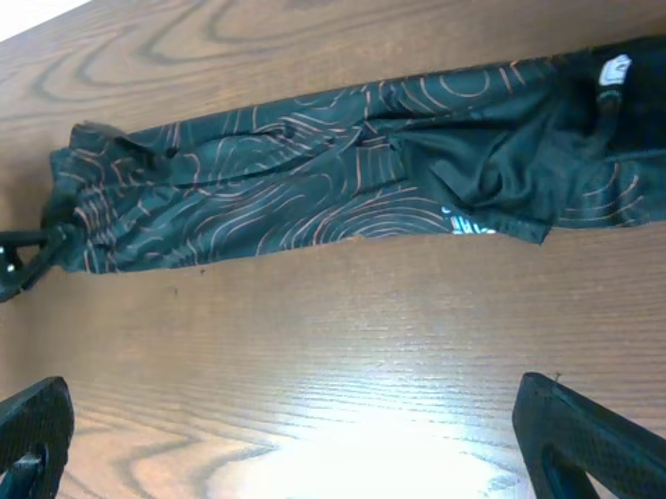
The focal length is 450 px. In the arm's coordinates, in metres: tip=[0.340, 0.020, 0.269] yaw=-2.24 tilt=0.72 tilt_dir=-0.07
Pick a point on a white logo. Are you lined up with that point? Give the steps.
White logo: pixel (613, 75)
Where the gripper would land if lowered vertically: (451, 343)
Error right in the image ≈ 0.106 m
Error up in the image ≈ 0.164 m
Image right, in the arm's axes = (cos(yaw), sin(yaw)) = (cos(-2.24), sin(-2.24)) = (-0.620, -0.784)
Image up, in the arm's axes = (-sin(yaw), cos(yaw)) = (0.784, -0.620)
Move = error right × image right + error up × image up = 0.106 × (-0.620, -0.784) + 0.164 × (0.784, -0.620) = (0.063, -0.185) m
Target = tip + move = (0.340, 0.020) + (0.063, -0.185) = (0.403, -0.165) m
Distance to move = √(0.063² + (-0.185)²) = 0.195 m
Lined up (within 0.02 m)? 0.195 ≥ 0.02, so no
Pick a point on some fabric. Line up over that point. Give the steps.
Fabric: pixel (576, 140)
Where the gripper would land if lowered vertically: (451, 343)
Error right in the image ≈ 0.086 m
Error up in the image ≈ 0.131 m
Image right, in the arm's axes = (cos(yaw), sin(yaw)) = (cos(-2.24), sin(-2.24)) = (-0.620, -0.784)
Image up, in the arm's axes = (-sin(yaw), cos(yaw)) = (0.784, -0.620)
Move = error right × image right + error up × image up = 0.086 × (-0.620, -0.784) + 0.131 × (0.784, -0.620) = (0.049, -0.149) m
Target = tip + move = (0.340, 0.020) + (0.049, -0.149) = (0.389, -0.129) m
Distance to move = √(0.049² + (-0.149)²) = 0.157 m
Lined up before moving (within 0.02 m)? 0.157 ≥ 0.02, so no
